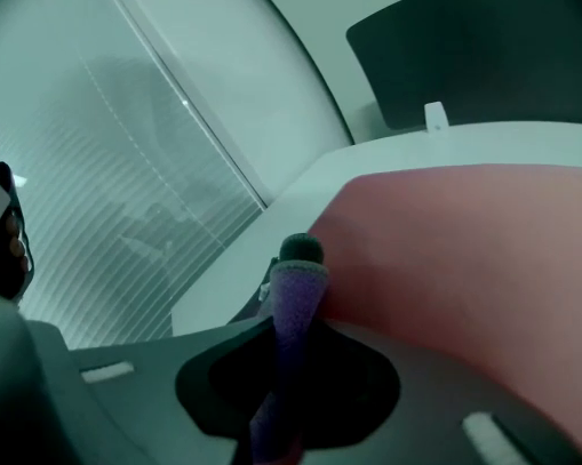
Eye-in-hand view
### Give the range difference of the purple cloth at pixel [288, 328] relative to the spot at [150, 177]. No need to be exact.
-24 centimeters

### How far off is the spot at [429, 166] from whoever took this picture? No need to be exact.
22 centimeters

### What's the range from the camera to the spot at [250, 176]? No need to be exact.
44 centimeters

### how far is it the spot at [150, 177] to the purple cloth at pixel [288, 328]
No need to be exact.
43 centimeters

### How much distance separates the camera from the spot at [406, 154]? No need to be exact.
28 centimeters

